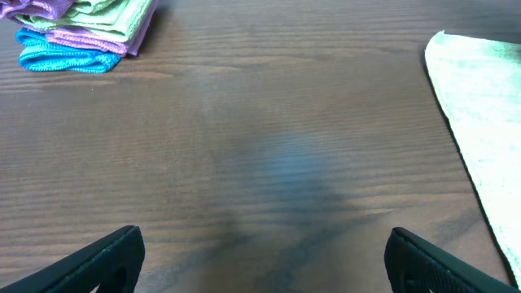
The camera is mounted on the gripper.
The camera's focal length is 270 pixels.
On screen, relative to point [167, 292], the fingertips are higher.
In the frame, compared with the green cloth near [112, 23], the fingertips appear lower.
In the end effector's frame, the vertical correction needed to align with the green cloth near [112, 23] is 7 centimeters up.
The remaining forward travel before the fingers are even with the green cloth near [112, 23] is 21 centimeters.
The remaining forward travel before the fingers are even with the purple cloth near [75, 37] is 21 centimeters.
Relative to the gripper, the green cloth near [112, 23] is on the left.
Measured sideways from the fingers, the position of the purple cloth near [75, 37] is 18 centimeters to the left.
